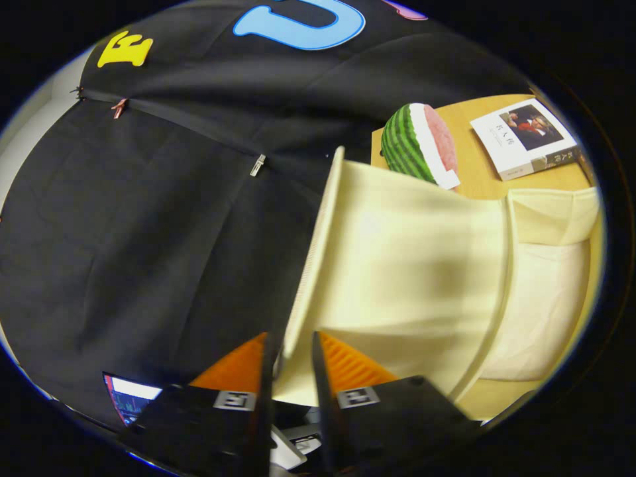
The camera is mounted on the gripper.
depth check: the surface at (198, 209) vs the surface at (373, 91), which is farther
The surface at (198, 209)
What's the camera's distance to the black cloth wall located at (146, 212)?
570 mm
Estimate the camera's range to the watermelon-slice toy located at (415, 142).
346 mm
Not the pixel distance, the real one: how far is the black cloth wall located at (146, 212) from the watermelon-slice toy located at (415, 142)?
805 mm
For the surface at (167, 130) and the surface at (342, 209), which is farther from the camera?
The surface at (167, 130)
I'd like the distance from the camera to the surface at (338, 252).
160 mm
